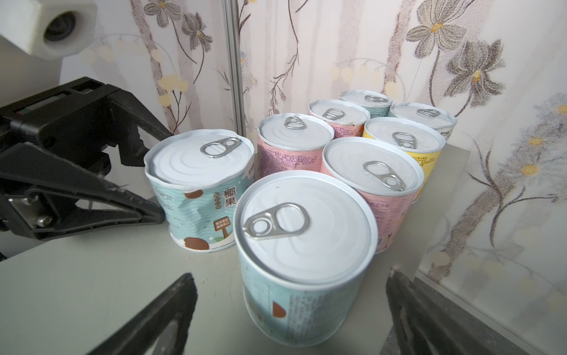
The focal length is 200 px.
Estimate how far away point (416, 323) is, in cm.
7.5
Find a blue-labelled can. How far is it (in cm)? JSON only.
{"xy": [199, 164], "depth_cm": 14.0}
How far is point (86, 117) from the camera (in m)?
0.149
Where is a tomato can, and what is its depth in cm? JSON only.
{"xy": [347, 116], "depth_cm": 23.5}
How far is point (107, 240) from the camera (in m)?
0.157
